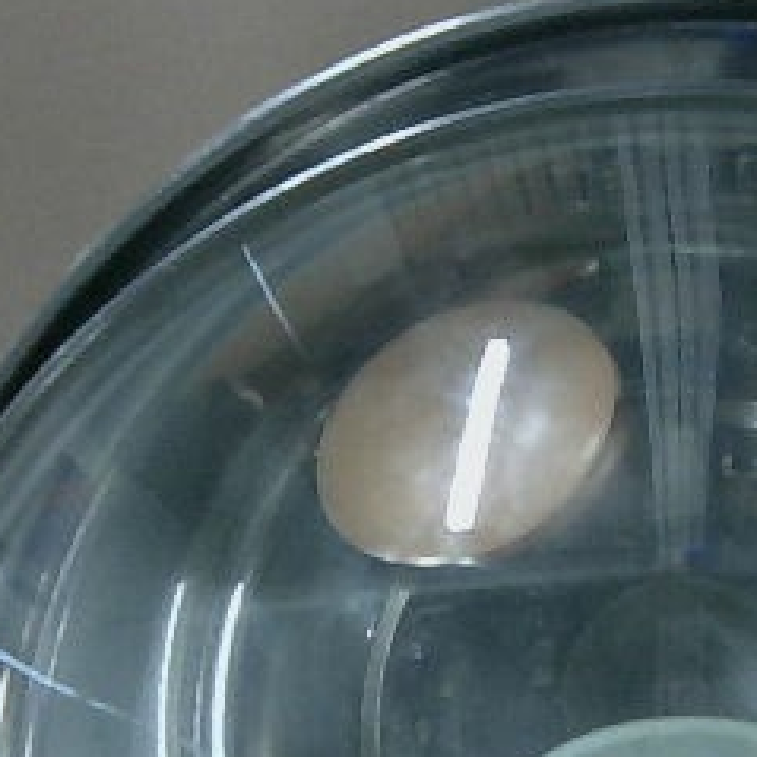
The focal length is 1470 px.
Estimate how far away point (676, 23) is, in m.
0.198
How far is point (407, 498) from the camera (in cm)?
27.0
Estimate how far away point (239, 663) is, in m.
0.271
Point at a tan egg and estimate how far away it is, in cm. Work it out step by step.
Location: (464, 435)
Edge pixels: (356, 544), (580, 320)
Apparent size = √((580 − 356)² + (544 − 320)²) = 317 px
True size ≈ 5.9 cm
Depth = focal length × true size / apparent size = 1470 × 5.9 / 317 = 27.4 cm
